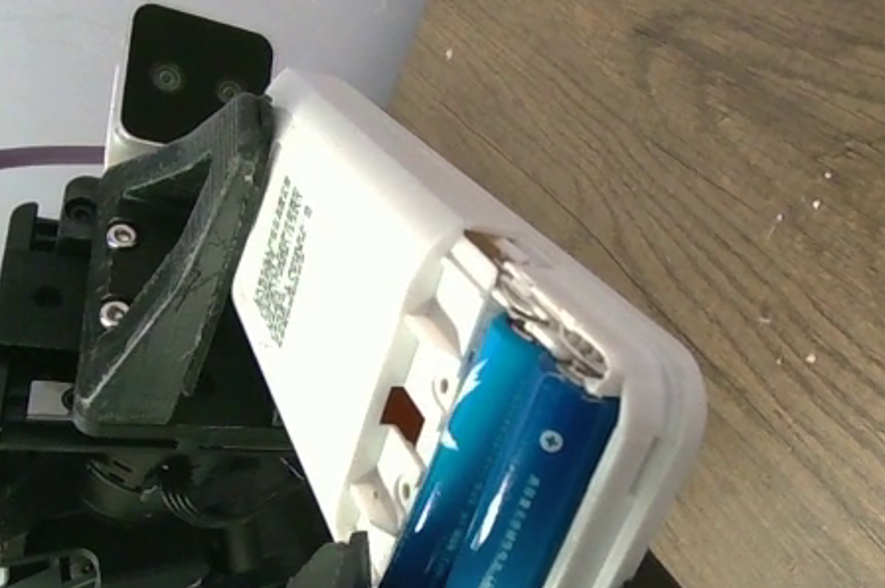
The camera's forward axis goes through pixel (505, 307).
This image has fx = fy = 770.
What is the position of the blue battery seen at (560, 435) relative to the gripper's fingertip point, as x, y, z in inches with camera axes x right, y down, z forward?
(0.1, -0.9, -0.7)
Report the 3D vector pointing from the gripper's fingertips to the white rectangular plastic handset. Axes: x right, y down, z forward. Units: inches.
(-0.7, -1.5, 0.3)
